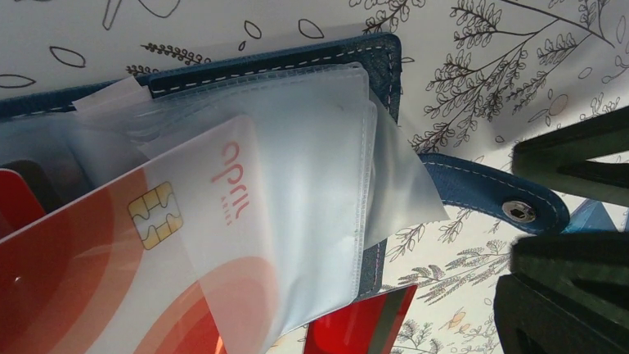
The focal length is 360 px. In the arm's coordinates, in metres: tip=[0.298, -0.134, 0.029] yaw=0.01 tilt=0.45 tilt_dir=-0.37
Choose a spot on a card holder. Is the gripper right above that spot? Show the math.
Card holder: at (479, 188)
Where the gripper would land: (313, 258)
Offset right in the image ≈ 0.056 m
Offset up in the image ≈ 0.010 m
Image right, in the arm's axes = (cos(yaw), sin(yaw)) = (cos(0.01), sin(0.01)) = (1.000, 0.010)
Image up, in the arm's axes = (-sin(yaw), cos(yaw)) = (-0.010, 1.000)
Move = offset right × image right + offset up × image up = 0.056 × (1.000, 0.010) + 0.010 × (-0.010, 1.000) = (0.056, 0.011) m
Target = tip + move = (0.298, -0.134) + (0.056, 0.011) = (0.354, -0.123) m
Length of the move = √(0.056² + 0.011²) = 0.057 m
Lined up (within 0.02 m)? 0.057 ≥ 0.02, so no
